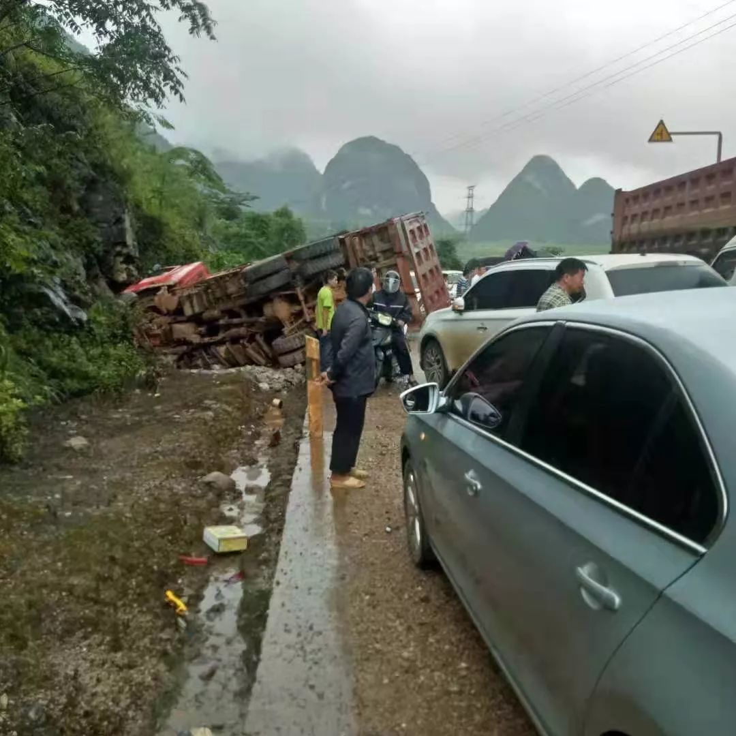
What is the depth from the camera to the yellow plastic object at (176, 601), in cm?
443.8
